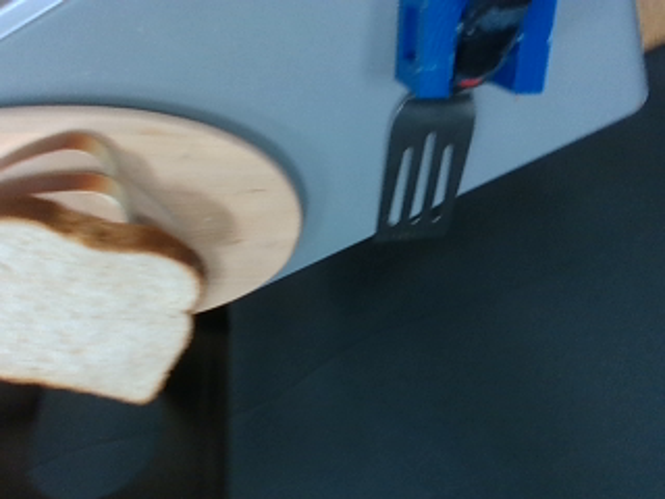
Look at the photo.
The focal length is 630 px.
For the surface at (404,325) versus the surface at (389,119), closer to the camera is the surface at (389,119).
In the real scene, the surface at (291,36) and the toast at pixel (84,302) are separated by 14.0 centimetres, point to point.
The surface at (591,196) is farther from the camera than the surface at (412,77) by 24.9 centimetres.
Measured in 3D, the distance from the surface at (591,196) to the surface at (404,325) is 17.7 centimetres.
